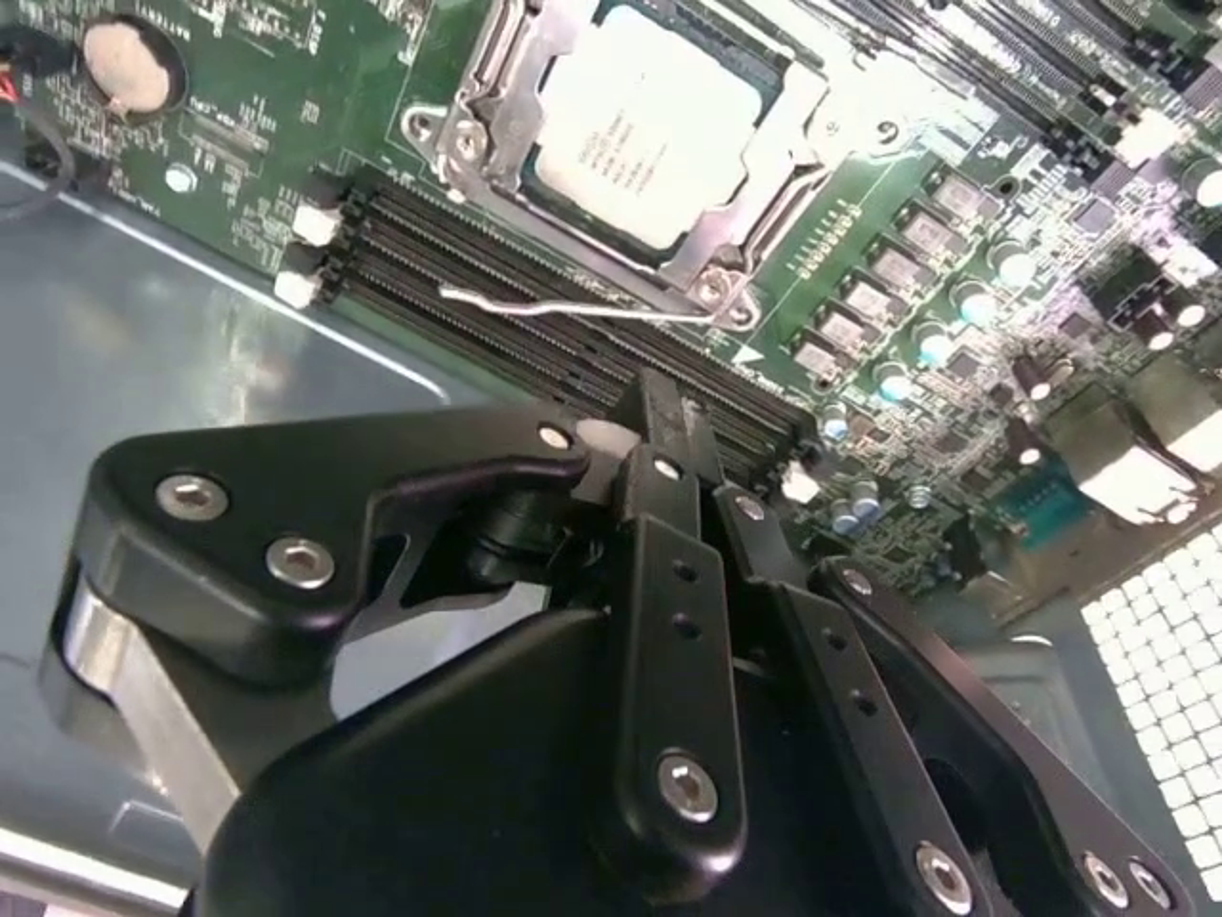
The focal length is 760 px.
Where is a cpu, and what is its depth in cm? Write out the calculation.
Position in the image: (640, 134)
Endpoints: (554, 68), (731, 192)
Apparent size = sqrt((731 - 554)^2 + (192 - 68)^2) = 216 px
Physical size ≈ 4.9 cm
Depth = focal length * physical size / apparent size = 760 * 4.9 / 216 = 17.2 cm
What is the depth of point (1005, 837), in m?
0.087
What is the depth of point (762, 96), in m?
0.165
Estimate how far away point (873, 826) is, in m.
0.067
